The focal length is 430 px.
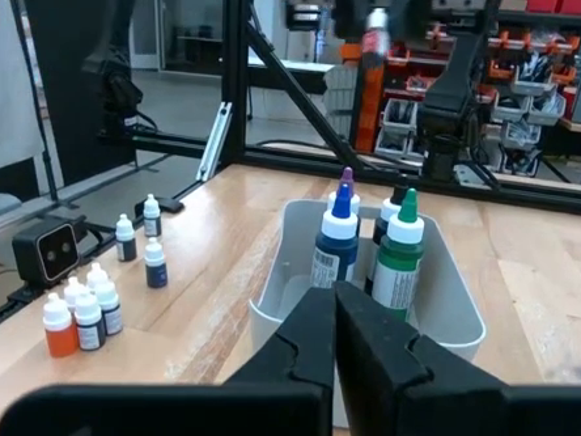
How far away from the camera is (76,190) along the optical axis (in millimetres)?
2643

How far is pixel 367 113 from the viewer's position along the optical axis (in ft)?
7.936

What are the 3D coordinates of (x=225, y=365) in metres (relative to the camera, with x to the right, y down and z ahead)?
(-0.048, 0.109, 0.311)

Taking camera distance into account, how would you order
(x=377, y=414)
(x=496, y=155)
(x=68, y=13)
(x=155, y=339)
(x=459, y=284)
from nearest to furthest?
(x=377, y=414)
(x=459, y=284)
(x=155, y=339)
(x=496, y=155)
(x=68, y=13)

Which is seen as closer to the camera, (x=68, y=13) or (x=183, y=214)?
(x=183, y=214)

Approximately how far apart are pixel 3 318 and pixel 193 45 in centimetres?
450.6

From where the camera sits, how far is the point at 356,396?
3.20 inches

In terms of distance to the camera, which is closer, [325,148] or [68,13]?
[325,148]

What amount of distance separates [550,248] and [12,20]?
8.071 feet

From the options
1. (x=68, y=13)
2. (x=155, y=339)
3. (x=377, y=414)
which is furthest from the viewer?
(x=68, y=13)

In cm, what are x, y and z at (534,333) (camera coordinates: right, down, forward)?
(21.6, 10.2, 37.0)

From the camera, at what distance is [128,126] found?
0.808m

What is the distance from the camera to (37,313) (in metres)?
0.349

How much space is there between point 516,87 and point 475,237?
5.648 ft

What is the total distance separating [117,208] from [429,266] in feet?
7.649

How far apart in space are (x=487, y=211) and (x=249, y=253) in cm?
38.4

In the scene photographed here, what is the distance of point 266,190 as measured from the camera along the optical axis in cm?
65.1

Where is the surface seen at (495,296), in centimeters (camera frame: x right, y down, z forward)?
(20.5, 7.9, 42.1)

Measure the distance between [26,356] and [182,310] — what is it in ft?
0.388

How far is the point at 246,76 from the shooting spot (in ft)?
2.360

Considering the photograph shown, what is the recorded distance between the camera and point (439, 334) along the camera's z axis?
1.004ft

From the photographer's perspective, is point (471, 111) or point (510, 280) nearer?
point (510, 280)

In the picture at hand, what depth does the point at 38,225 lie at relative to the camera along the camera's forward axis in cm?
37.9
